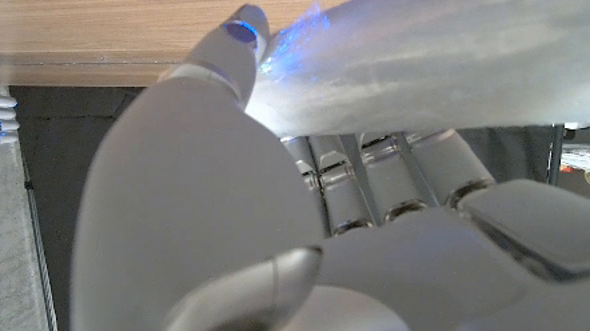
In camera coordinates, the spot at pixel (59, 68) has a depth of 53 centimetres.
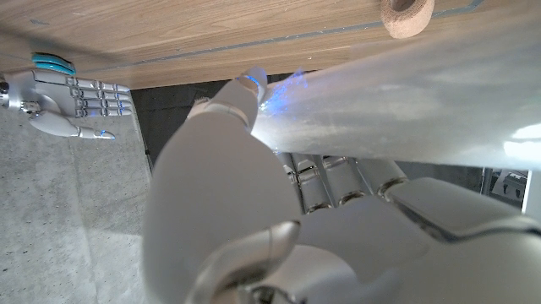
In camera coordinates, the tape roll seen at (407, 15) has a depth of 26 centimetres.
